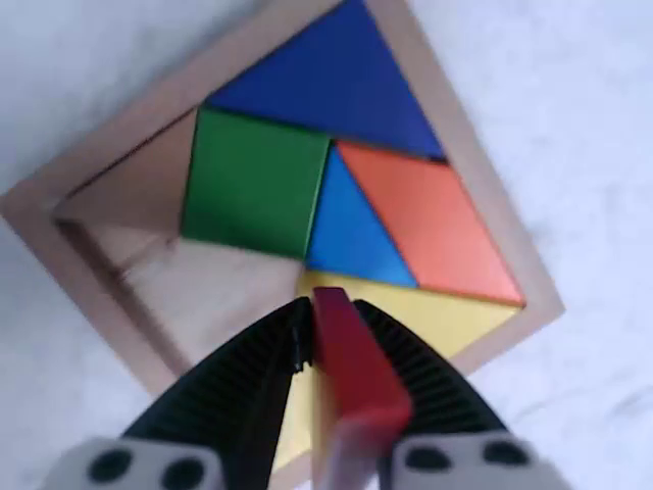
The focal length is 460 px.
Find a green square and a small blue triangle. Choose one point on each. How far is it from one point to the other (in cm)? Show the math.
Green square: at (255, 184), depth: about 14.0 cm
Small blue triangle: at (347, 235), depth: about 14.8 cm
Difference in the image plane: about 3.2 cm
Depth difference = 14.8 - 14.0 = 0.8 cm
Total distance = sqrt(difference in the image plane^2 + depth difference^2) = sqrt(3.2^2 + 0.8^2) = 3.3 cm
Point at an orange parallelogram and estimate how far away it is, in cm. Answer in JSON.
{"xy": [429, 219], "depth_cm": 15.2}
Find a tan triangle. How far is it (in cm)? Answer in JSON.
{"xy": [133, 189], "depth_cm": 13.7}
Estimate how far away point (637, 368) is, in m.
0.183
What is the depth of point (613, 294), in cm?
17.4
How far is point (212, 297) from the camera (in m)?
0.152
